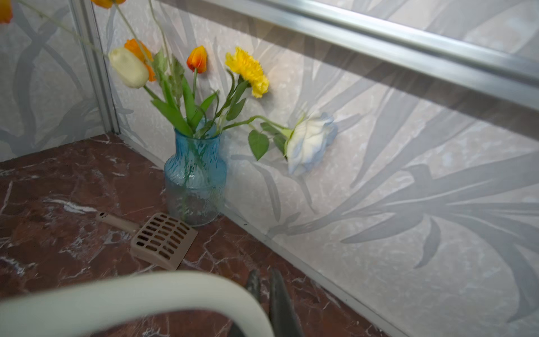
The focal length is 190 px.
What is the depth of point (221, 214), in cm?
46.0
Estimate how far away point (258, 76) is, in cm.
27.1
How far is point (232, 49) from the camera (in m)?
0.33
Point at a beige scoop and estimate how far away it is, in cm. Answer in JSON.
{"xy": [161, 241], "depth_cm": 35.1}
